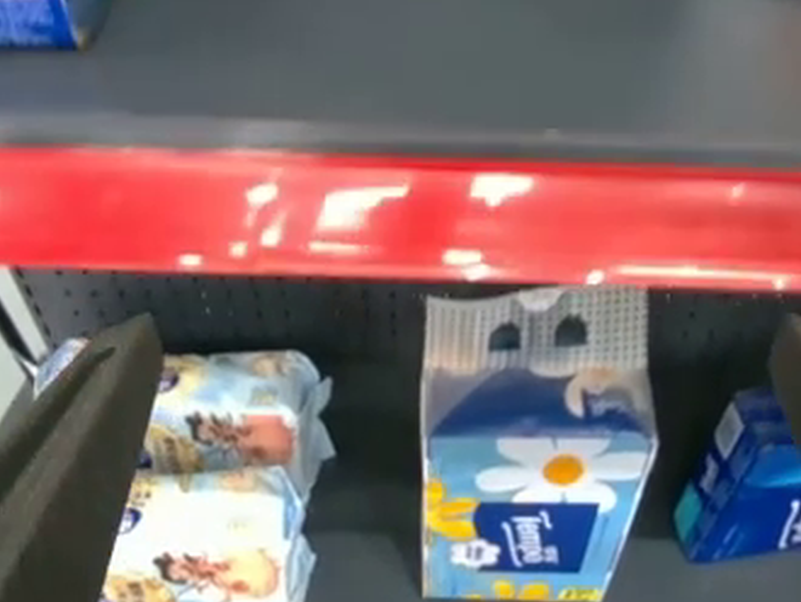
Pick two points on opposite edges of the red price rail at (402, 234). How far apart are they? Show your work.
Actual size ≈ 3.7 cm
Edge pixels: (401, 278), (404, 161)
Apparent size = √((404 − 401)² + (278 − 161)²) = 117 px
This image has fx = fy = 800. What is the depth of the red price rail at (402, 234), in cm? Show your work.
Depth = focal length × actual size / apparent size = 800 × 3.7 / 117 = 25.3 cm
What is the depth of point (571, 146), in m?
0.262
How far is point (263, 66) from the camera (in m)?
0.294
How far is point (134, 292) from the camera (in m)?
0.710
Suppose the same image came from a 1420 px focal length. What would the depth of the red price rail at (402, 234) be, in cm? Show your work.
Depth = focal length × actual size / apparent size = 1420 × 3.7 / 117 = 44.9 cm
